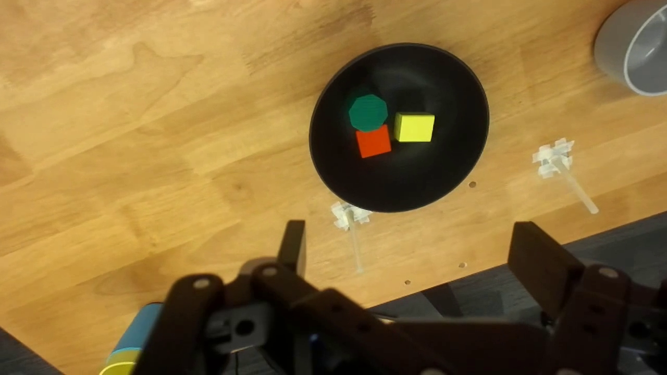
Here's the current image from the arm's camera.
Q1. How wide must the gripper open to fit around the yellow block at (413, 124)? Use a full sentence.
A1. The breadth of the yellow block at (413, 124) is about 3.9 centimeters.

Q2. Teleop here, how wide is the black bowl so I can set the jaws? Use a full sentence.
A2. The estimated width of the black bowl is 17.4 centimeters.

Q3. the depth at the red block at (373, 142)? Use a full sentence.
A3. The range from the camera to the red block at (373, 142) is 40.3 centimeters.

